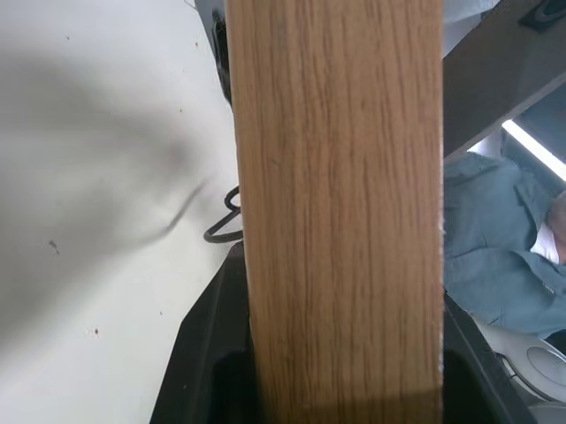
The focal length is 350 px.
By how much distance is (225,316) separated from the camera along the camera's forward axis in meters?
0.068

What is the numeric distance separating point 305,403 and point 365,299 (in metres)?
0.021

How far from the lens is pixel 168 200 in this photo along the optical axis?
0.866 feet

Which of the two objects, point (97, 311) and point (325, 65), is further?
point (97, 311)

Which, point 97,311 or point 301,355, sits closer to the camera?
point 301,355

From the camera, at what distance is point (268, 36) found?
0.056 m

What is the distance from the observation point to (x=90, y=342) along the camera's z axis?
6.33 inches

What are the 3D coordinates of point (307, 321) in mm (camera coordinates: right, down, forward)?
(4, 18, 57)

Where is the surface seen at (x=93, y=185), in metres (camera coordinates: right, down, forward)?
(-0.107, -0.016, 0.196)

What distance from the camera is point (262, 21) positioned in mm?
56

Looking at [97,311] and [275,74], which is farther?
[97,311]

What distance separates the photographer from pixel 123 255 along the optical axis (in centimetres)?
20.1

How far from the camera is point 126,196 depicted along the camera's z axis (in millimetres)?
221

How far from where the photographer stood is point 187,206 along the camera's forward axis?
28.4 cm

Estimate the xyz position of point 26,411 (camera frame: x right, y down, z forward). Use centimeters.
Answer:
(-9.4, 7.3, 12.6)

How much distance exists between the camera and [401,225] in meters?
0.056

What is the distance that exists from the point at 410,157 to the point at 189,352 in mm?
50

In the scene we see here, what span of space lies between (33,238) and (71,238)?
0.81 inches

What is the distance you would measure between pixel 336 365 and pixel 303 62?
0.050 m

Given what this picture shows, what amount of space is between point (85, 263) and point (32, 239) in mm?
30

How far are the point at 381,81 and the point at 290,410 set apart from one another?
0.187 feet
